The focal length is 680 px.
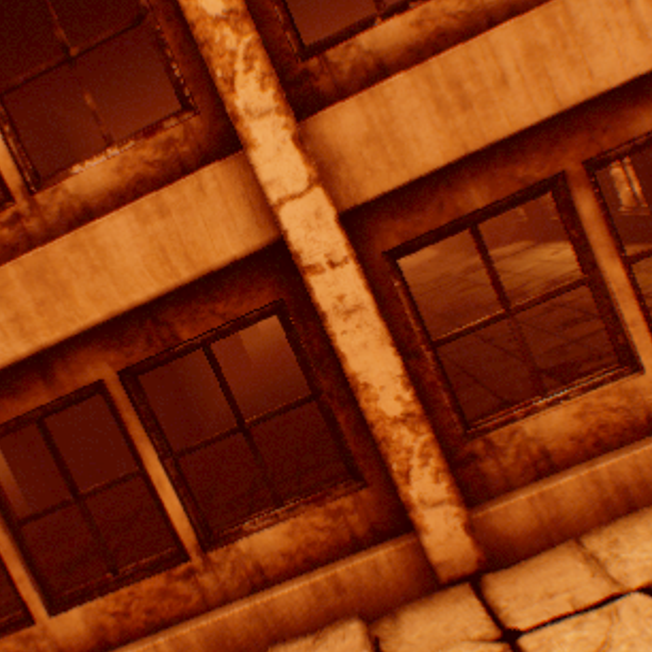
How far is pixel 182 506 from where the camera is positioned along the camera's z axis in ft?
16.9

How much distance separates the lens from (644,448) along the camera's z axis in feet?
16.9

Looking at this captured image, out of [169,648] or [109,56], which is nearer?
[169,648]

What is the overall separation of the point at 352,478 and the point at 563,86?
10.2 ft

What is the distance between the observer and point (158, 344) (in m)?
4.97

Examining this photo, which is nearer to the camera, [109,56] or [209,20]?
[209,20]

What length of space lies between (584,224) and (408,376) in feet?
5.35

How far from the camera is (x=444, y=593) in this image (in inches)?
199

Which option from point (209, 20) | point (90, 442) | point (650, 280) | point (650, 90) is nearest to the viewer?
point (209, 20)

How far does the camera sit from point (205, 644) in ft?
17.0

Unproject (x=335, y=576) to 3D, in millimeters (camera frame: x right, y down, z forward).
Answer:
(42, 1883, 5160)

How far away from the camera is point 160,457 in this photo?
16.7 ft

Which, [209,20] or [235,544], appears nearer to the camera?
[209,20]

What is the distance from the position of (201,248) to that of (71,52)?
5.60 feet

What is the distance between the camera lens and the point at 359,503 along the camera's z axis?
17.2 feet

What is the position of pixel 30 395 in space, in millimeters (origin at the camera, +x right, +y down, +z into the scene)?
(-2267, 529, 4960)

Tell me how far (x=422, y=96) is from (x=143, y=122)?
1008 cm

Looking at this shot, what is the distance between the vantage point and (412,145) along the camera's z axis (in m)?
4.77

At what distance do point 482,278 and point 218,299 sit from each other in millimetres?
9877

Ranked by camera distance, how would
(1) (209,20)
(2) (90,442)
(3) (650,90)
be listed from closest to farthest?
(1) (209,20) → (3) (650,90) → (2) (90,442)

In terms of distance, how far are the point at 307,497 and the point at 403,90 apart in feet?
9.96

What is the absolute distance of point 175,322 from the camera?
16.3ft

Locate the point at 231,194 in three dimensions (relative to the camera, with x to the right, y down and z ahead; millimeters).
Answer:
(-688, -918, 4738)
